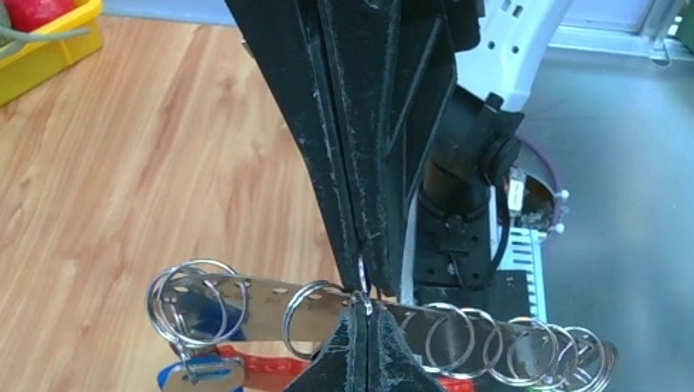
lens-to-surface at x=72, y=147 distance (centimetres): 63.8
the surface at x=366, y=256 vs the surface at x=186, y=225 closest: surface at x=366, y=256
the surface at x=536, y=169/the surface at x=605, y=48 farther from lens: surface at x=605, y=48
